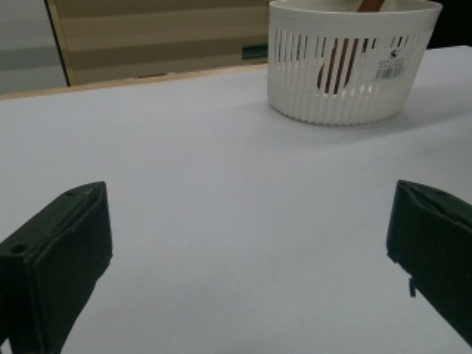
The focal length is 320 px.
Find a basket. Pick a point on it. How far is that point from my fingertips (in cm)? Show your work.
Where the fingertips would meet: at (241, 198), depth ≈ 11.4 cm
Basket: at (351, 81), depth ≈ 28.1 cm
Ahead = object depth − fingertip depth = 28.1 − 11.4 = 16.7 cm
Right of the fingertips ≈ 11.2 cm
Down from the fingertips ≈ -9.1 cm
Straight-line distance = √(ahead² + right² + down²) = √(16.7² + 11.2² + (-9.1)²) = 22.1 cm
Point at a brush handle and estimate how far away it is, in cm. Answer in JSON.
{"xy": [335, 67], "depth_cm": 27.6}
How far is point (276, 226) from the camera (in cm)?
19.8
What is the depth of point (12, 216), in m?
0.21
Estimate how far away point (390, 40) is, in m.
0.26
